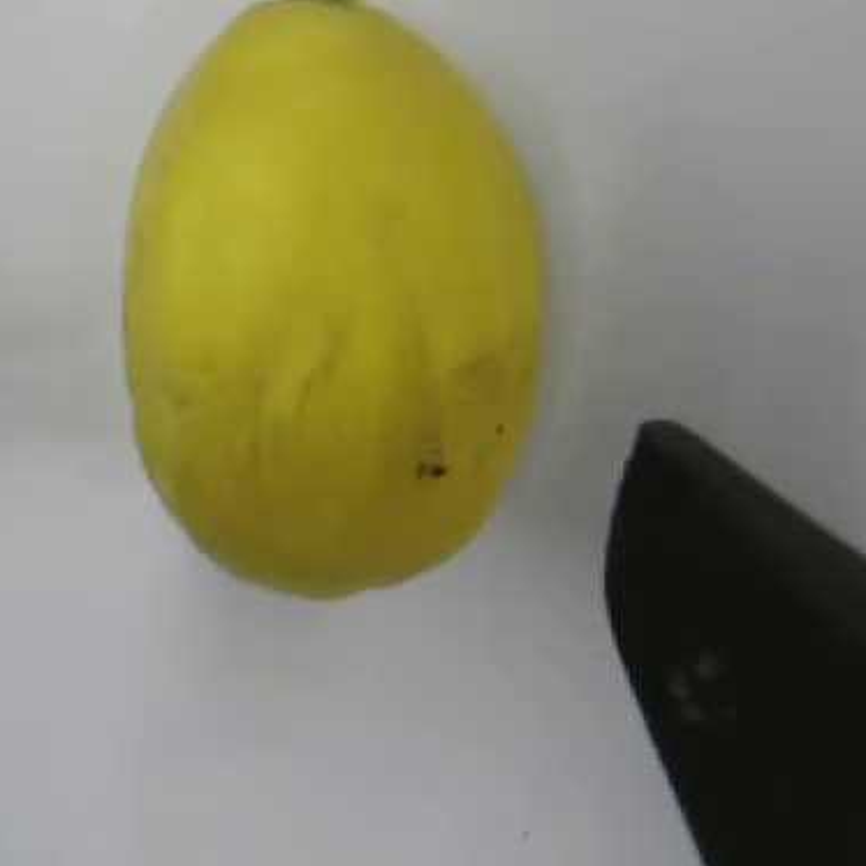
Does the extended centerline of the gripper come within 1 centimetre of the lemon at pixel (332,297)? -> No.
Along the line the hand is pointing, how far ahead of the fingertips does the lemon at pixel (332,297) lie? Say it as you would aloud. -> One centimetre.
